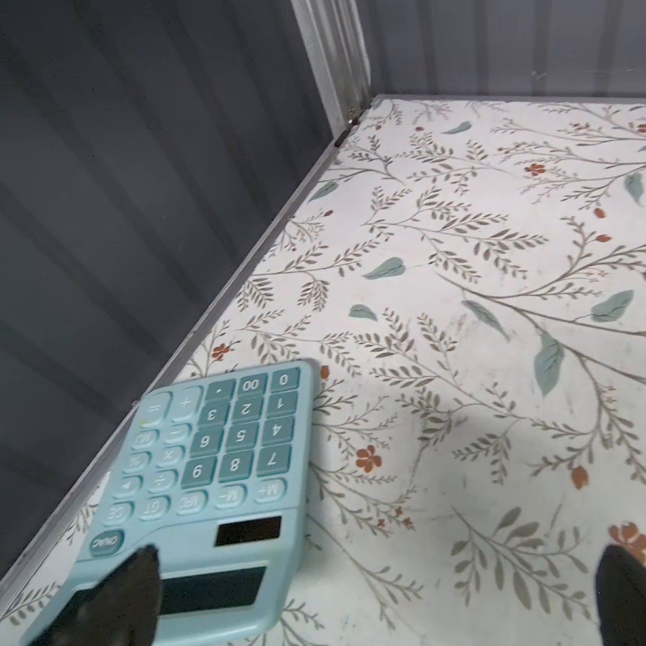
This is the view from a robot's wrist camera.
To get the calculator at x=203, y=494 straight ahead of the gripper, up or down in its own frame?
down
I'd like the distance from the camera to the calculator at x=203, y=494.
around 228 millimetres
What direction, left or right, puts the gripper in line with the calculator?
left
